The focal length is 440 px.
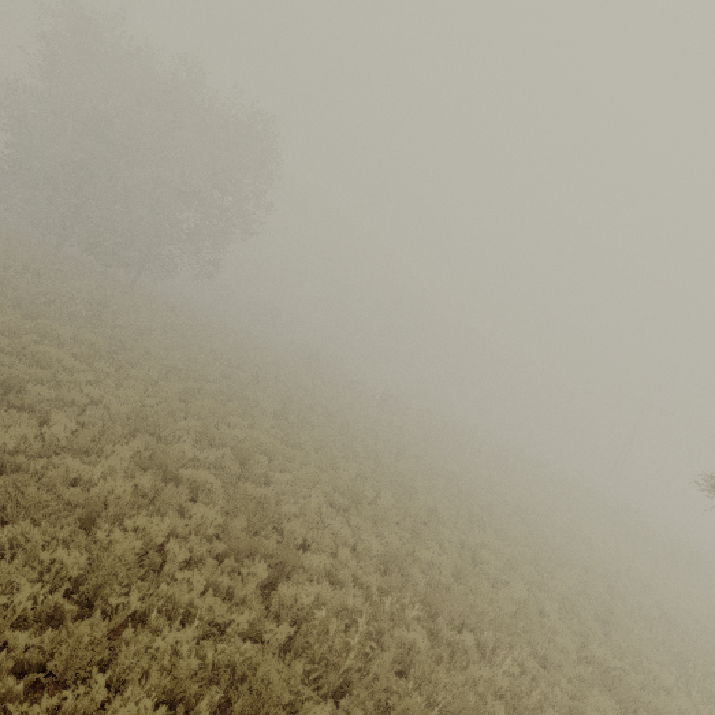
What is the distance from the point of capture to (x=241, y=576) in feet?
24.9

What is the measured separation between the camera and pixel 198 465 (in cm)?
1086

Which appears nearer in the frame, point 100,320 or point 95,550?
point 95,550

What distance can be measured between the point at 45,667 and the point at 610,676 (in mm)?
11020

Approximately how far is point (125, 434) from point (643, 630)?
50.8ft

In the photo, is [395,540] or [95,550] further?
[395,540]

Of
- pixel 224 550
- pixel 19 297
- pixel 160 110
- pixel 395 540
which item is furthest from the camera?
pixel 160 110

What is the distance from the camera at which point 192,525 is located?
7.92 meters

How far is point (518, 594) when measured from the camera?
11.0 metres

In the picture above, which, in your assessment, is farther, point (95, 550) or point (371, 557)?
point (371, 557)

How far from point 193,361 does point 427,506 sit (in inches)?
486

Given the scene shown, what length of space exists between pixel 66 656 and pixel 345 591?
180 inches

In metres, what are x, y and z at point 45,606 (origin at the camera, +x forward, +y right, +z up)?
(5.29, -3.65, -2.92)

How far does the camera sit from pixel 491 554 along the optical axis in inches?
511

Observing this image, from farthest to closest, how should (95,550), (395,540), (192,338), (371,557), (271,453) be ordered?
(192,338) > (271,453) > (395,540) > (371,557) > (95,550)

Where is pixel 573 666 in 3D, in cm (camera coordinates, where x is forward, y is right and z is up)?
(948, 468, -669)

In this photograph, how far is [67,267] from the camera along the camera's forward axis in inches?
1195

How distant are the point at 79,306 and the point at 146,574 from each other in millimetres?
16793

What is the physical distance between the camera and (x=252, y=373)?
22.2 m

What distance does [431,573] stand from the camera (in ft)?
35.1
